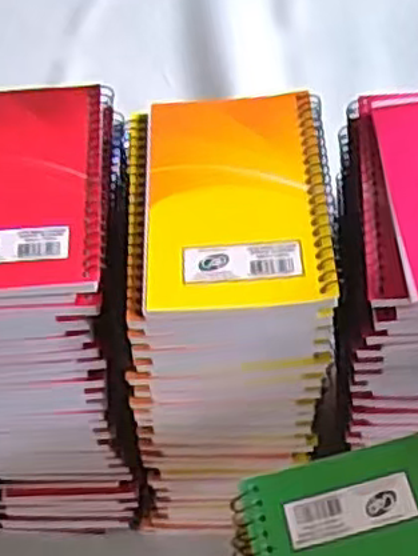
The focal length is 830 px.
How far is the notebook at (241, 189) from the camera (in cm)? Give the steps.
Edge pixels: (240, 98), (240, 309)
Actual span ≈ 9.7 cm
Span in pixels = 309 - 98 = 211 px
Depth = focal length · actual span / span in pixels = 830 · 9.7 / 211 = 38.2 cm
